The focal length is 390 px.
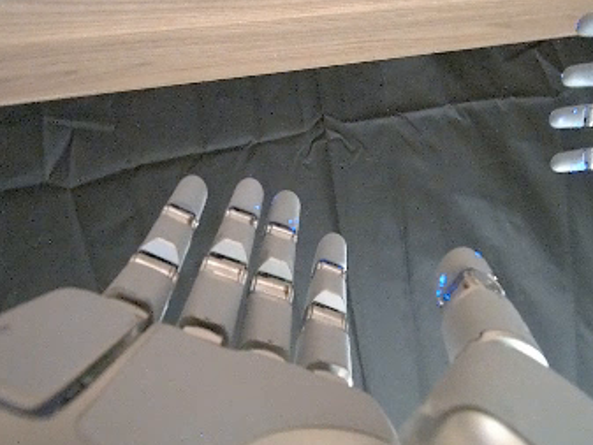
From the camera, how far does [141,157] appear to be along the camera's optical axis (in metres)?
0.593

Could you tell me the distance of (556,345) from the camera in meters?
0.707

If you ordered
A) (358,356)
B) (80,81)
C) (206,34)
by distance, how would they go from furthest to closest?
(358,356) > (80,81) > (206,34)

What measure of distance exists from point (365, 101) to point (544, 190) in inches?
14.00

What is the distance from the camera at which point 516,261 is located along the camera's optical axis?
0.693m

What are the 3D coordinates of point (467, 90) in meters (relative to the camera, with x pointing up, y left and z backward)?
(0.201, -0.286, -0.681)

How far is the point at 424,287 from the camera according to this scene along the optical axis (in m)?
0.668

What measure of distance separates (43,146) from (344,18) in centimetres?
44.3

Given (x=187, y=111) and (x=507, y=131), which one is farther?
(x=507, y=131)

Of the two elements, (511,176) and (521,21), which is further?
(511,176)

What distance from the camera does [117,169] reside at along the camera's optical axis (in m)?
0.587

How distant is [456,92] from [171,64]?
1.507ft

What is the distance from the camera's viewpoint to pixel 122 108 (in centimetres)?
58.8

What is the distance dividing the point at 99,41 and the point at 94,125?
21.3 cm

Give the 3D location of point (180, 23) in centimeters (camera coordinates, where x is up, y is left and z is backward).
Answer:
(17.2, 11.0, -39.1)

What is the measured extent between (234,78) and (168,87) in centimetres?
10.7

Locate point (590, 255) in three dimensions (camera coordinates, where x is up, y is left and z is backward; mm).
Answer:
(-59, -539, -716)

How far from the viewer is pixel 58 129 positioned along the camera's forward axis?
573mm

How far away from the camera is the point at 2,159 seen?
0.560 m

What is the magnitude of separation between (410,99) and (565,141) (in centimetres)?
29.5

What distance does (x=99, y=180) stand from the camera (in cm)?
58.3

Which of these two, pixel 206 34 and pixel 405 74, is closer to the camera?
pixel 206 34

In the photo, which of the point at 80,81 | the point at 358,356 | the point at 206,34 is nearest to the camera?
the point at 206,34
